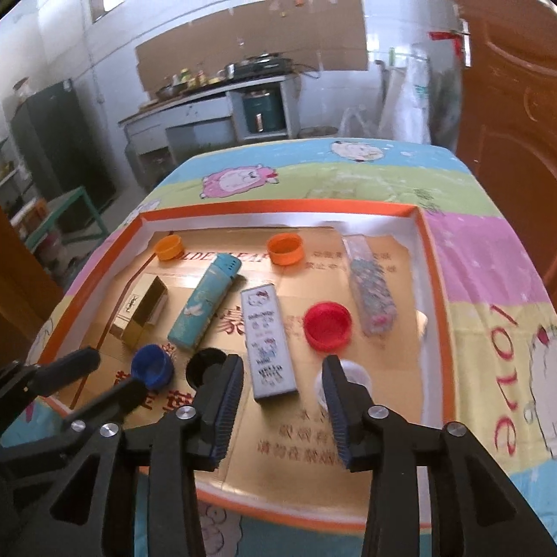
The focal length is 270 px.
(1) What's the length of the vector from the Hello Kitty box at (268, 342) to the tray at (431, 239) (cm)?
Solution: 13.5 cm
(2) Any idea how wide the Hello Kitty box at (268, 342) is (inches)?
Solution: 1.0 in
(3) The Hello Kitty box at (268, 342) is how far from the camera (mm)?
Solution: 156 mm
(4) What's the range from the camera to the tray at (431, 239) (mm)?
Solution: 169 mm
